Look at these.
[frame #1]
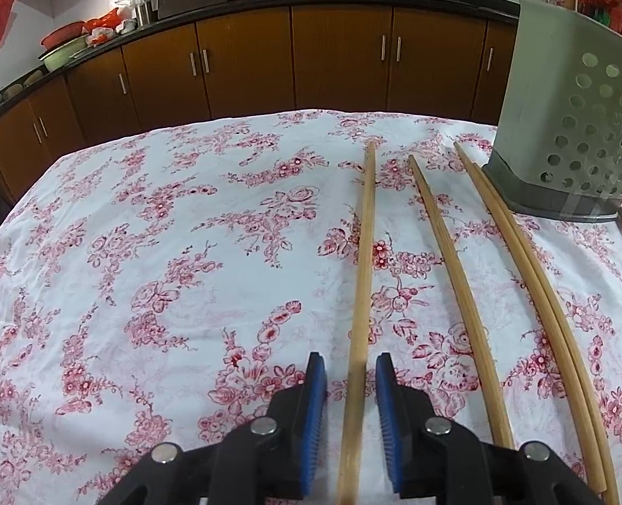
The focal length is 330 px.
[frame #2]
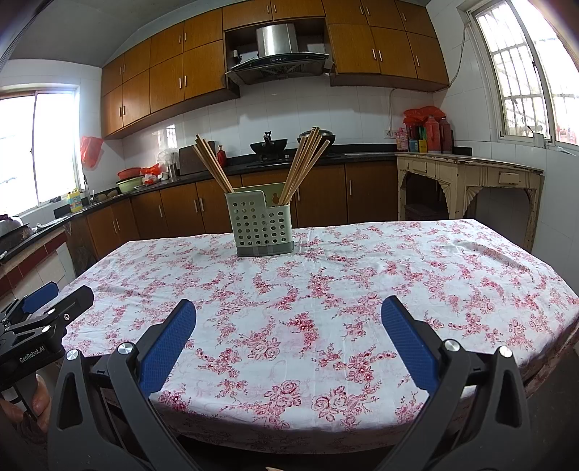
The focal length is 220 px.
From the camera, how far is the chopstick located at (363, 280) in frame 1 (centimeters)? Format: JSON {"estimate_cm": 15.6}
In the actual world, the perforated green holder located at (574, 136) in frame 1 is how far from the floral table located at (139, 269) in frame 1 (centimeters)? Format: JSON {"estimate_cm": 27.5}
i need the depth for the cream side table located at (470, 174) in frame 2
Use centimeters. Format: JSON {"estimate_cm": 69.7}
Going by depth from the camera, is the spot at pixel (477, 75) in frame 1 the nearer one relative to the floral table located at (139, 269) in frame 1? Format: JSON {"estimate": false}
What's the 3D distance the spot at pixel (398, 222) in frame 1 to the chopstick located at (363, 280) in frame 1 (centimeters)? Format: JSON {"estimate_cm": 5.1}
